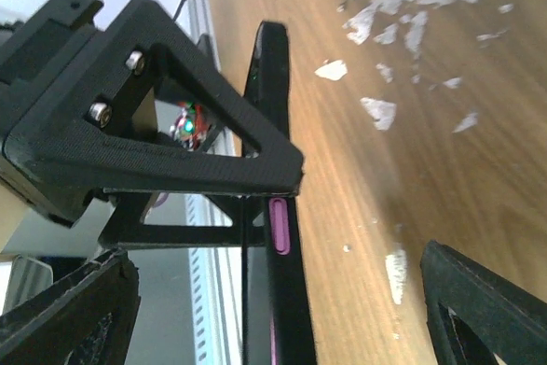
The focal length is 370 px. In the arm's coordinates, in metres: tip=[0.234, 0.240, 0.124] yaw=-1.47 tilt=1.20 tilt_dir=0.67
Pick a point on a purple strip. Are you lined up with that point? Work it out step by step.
Purple strip: at (278, 205)
Spot straight below the gripper: (494, 283)
Error right in the picture ≈ -0.018 m
Error up in the picture ≈ 0.023 m
Picture right, in the arm's axes = (cos(yaw), sin(yaw)) = (cos(-1.47), sin(-1.47)) = (0.101, -0.995)
Picture up, in the arm's axes = (-sin(yaw), cos(yaw)) = (0.995, 0.101)
Move = error right · picture right + error up · picture up = -0.018 · (0.101, -0.995) + 0.023 · (0.995, 0.101) = (0.021, 0.020) m
Target = tip + move = (0.234, 0.240) + (0.021, 0.020) = (0.255, 0.260) m
Distance to move = √(0.021² + 0.020²) = 0.029 m
Lined up (within 0.02 m)? 0.029 ≥ 0.02, so no
